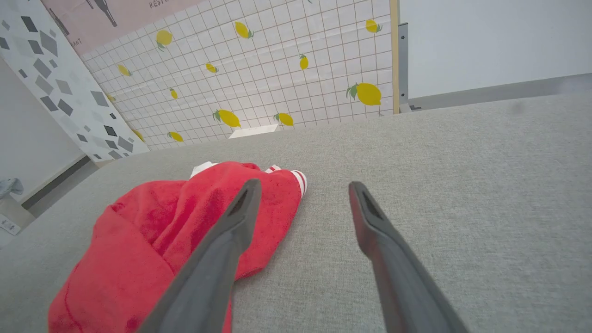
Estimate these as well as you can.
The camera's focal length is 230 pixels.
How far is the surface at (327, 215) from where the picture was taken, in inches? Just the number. 8.5
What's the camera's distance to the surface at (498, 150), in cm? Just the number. 22.7
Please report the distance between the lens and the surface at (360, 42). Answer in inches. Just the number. 28.4
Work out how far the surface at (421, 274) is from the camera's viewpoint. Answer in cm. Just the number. 6.3
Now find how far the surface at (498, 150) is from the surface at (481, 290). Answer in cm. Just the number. 15.9
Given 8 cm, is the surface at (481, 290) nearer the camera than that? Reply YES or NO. NO
